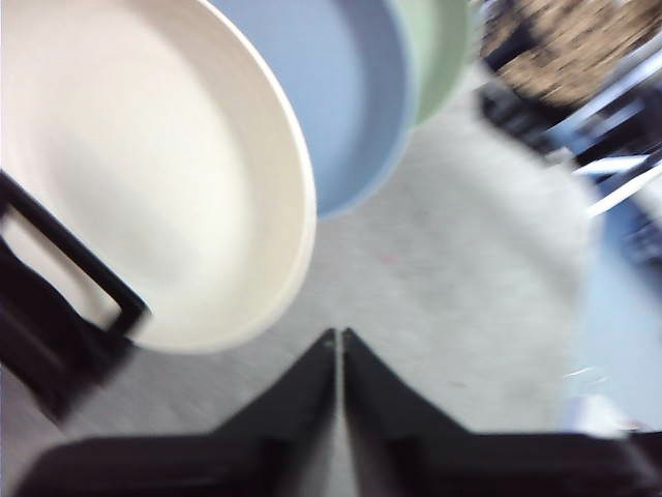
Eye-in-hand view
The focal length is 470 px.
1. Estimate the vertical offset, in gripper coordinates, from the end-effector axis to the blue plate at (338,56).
Up: 8.2 cm
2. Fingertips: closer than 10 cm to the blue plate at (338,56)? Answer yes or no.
No
